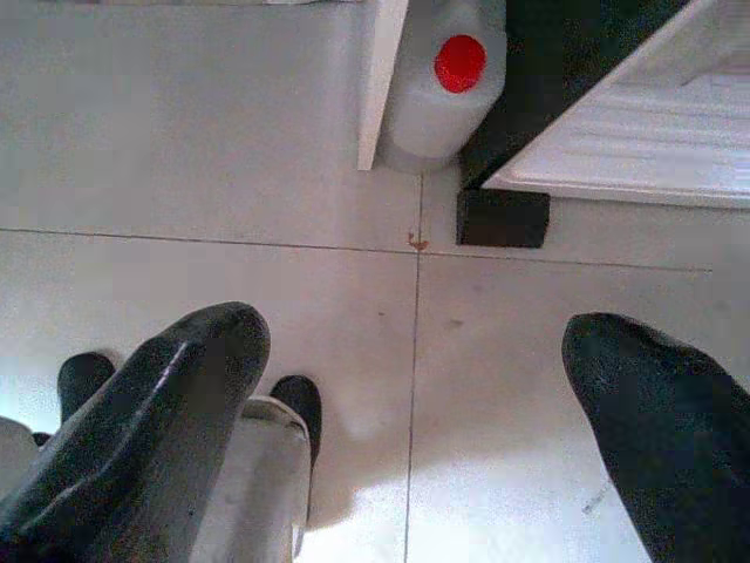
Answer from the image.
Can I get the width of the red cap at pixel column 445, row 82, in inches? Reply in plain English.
A gripper closing on the red cap at pixel column 445, row 82 needs an opening of about 1.7in.

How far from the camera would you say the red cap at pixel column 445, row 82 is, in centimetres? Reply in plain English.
The red cap at pixel column 445, row 82 is at a depth of 41.3cm.

